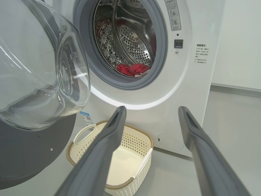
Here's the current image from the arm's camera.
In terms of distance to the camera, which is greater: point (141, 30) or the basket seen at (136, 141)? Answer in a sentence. Of point (141, 30) and the basket seen at (136, 141), the more remote from the camera is point (141, 30).
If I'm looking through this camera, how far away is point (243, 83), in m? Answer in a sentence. Measured from the camera, point (243, 83) is 0.750 metres away.
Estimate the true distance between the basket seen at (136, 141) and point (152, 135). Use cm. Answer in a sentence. The Euclidean distance from the basket seen at (136, 141) to point (152, 135) measures 6.9 centimetres.
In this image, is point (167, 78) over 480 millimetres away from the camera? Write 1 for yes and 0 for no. 0
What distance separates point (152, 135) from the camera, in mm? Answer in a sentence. Seen from the camera, point (152, 135) lies at a depth of 518 millimetres.
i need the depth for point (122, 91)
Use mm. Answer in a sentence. From the lens, point (122, 91) is about 491 millimetres away.
